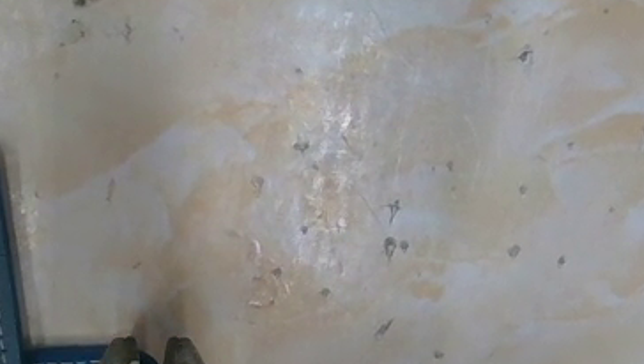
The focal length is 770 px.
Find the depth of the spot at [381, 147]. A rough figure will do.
It's about 15 centimetres away.
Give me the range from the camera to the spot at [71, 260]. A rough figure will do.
I'd say 14 centimetres.
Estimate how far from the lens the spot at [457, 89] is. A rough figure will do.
It's roughly 15 centimetres from the lens.
